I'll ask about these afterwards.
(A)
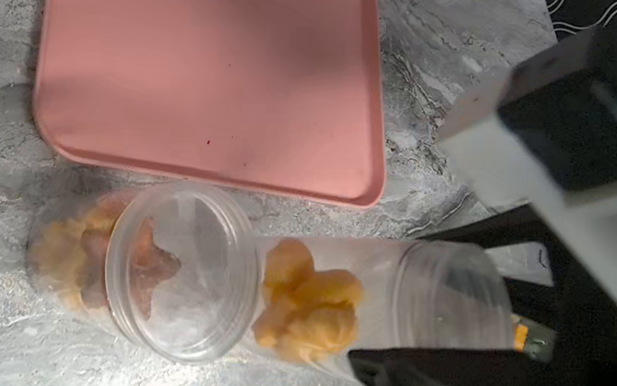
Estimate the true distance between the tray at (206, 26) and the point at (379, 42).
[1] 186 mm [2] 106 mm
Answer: [1] 186 mm
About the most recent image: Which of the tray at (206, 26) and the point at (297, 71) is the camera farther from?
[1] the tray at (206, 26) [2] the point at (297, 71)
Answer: [2] the point at (297, 71)
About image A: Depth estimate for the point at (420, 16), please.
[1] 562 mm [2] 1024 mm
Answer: [1] 562 mm
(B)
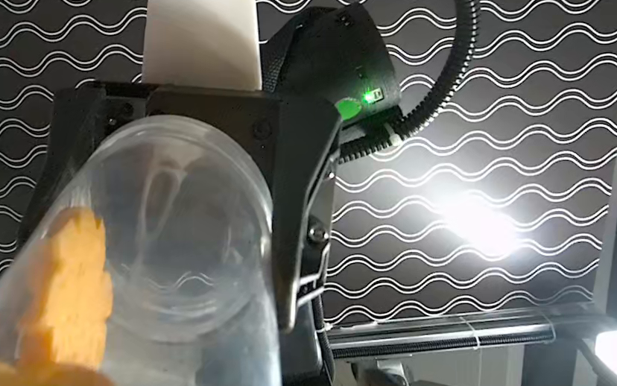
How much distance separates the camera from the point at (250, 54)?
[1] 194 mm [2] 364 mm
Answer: [1] 194 mm
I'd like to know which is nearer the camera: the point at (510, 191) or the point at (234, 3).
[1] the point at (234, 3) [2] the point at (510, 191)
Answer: [1] the point at (234, 3)
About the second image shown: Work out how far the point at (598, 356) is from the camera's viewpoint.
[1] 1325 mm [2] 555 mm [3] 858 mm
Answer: [3] 858 mm
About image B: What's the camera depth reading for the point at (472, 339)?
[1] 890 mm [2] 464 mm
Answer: [1] 890 mm
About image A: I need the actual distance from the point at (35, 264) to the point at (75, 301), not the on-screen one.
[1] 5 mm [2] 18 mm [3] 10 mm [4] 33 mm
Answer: [4] 33 mm
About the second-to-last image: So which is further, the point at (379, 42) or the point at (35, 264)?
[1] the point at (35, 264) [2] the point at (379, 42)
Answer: [2] the point at (379, 42)
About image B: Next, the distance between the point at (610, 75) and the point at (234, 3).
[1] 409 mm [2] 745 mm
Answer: [2] 745 mm
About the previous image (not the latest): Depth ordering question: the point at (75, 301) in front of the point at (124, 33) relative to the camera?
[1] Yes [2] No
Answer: [1] Yes
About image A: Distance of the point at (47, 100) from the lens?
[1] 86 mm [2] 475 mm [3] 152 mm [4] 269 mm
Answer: [4] 269 mm
